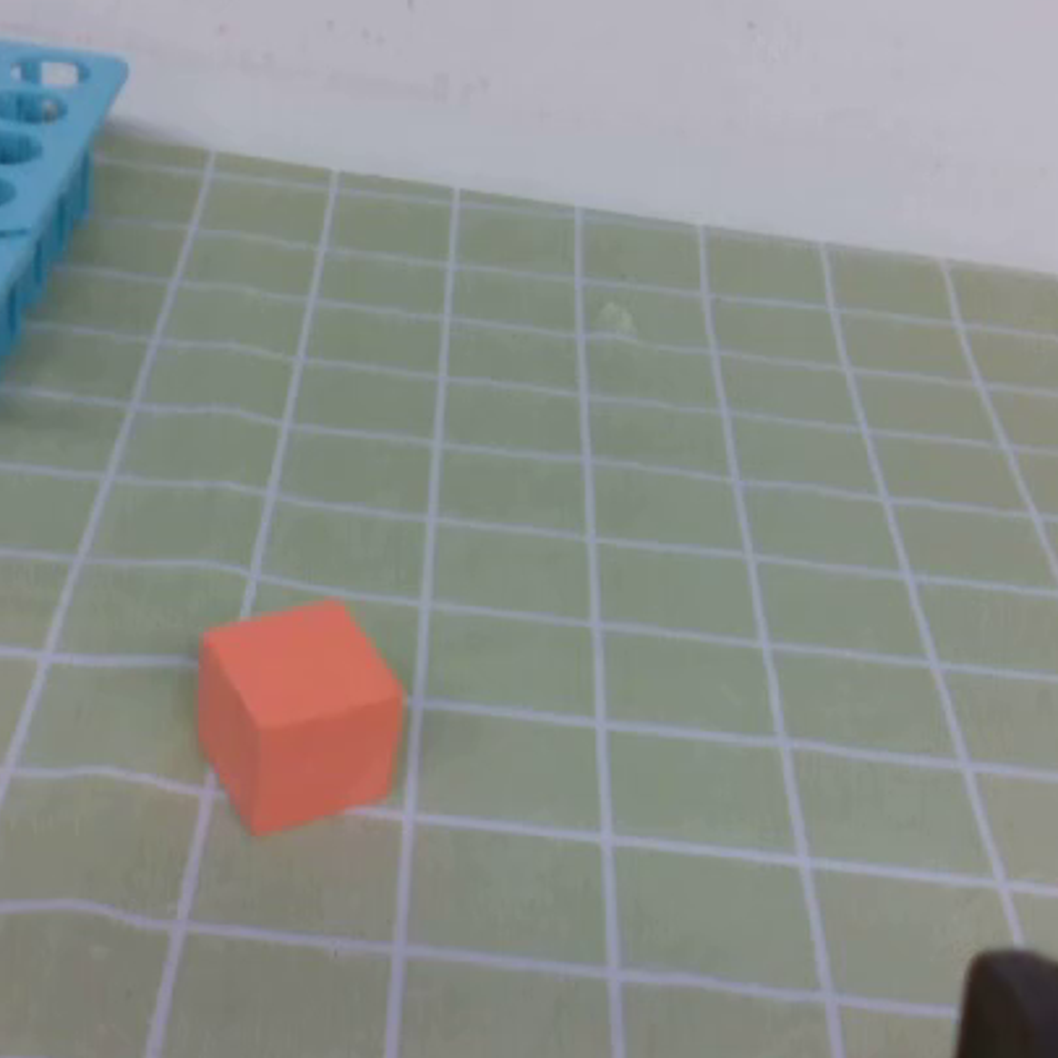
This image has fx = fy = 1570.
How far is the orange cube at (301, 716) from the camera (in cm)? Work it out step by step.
Real span: about 4.9 cm
Edges: (273, 611), (328, 815)
Apparent span = sqrt((328 - 273)^2 + (815 - 611)^2) = 211 px
Depth = focal length * real span / apparent span = 1570 * 4.9 / 211 = 36.5 cm
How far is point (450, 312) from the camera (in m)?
0.56
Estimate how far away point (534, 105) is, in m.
0.60
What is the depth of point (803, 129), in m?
0.60
